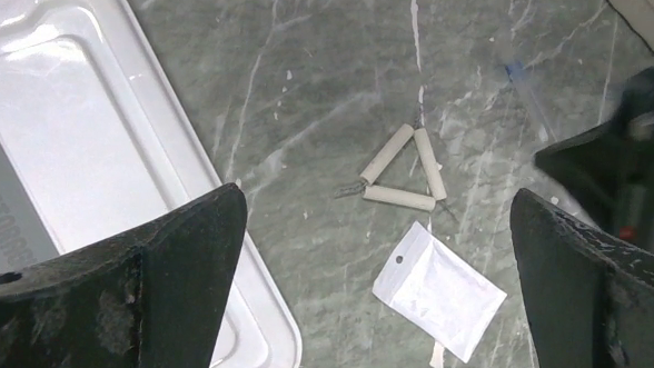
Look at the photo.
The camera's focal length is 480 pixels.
from the camera's view, the white storage lid is, relative to the white packet, on the left.
The vertical direction in the picture that takes the white packet to the white storage lid is up.
